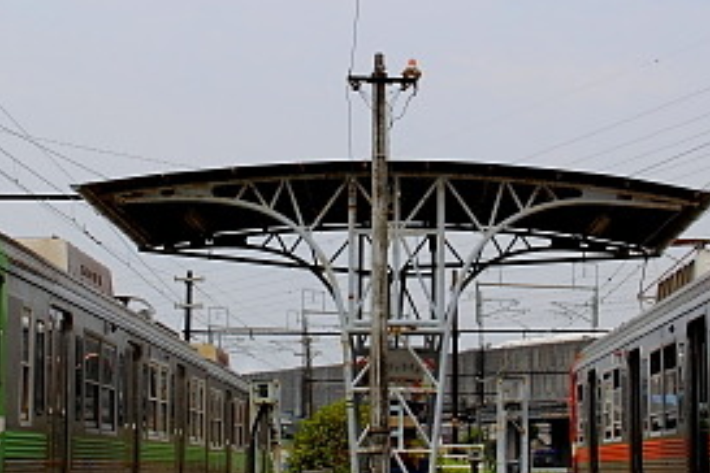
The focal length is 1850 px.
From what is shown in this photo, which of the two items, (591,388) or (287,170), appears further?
(591,388)

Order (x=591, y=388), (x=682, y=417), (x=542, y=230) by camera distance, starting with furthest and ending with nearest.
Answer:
1. (x=591, y=388)
2. (x=542, y=230)
3. (x=682, y=417)

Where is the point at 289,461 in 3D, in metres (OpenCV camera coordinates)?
(-0.85, 2.93, 24.08)

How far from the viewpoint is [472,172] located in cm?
1863

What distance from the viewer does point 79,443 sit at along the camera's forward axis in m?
16.4

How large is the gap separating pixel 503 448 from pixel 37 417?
473cm

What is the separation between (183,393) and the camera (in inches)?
949

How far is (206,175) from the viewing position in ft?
61.0

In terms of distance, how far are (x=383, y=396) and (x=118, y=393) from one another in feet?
8.75

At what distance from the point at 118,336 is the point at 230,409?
40.4ft

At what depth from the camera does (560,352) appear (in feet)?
225

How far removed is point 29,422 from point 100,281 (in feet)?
19.4

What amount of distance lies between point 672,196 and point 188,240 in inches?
219

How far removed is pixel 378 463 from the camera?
724 inches

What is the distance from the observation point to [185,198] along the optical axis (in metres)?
18.9

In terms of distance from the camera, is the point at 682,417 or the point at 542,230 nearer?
the point at 682,417

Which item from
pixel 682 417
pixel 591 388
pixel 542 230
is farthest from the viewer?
pixel 591 388

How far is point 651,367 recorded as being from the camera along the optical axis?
63.0 feet

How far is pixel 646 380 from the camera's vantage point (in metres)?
19.6

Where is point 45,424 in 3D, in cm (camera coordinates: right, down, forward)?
(-248, 151, 1482)

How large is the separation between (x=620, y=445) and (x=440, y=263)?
469 cm

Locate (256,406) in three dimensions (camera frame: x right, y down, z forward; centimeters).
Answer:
(-94, 163, 1766)
